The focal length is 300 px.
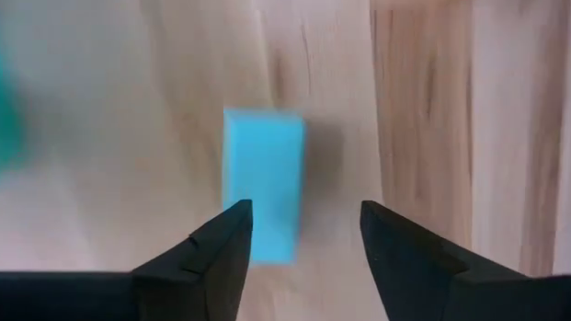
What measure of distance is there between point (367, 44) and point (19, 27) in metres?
0.138

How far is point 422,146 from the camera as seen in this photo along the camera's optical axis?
0.447ft

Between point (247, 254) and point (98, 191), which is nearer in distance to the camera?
point (247, 254)

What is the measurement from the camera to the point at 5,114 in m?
0.120

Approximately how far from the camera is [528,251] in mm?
152

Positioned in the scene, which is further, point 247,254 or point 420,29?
point 420,29

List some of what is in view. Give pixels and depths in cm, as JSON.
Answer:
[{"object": "teal block", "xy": [262, 196], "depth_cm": 11.7}]

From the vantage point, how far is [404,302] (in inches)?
3.05

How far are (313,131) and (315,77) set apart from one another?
0.89 inches

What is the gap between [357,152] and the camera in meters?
0.135

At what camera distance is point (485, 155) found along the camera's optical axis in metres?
0.139

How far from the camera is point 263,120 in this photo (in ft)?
0.372

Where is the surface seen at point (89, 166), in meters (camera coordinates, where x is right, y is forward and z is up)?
(-0.084, 0.127, -0.003)

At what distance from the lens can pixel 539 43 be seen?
5.14 inches

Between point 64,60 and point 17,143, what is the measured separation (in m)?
0.041

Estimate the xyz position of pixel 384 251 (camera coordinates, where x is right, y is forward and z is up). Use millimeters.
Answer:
(29, 87, -27)

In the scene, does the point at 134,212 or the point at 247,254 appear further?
the point at 134,212

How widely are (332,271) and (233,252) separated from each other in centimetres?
8.6
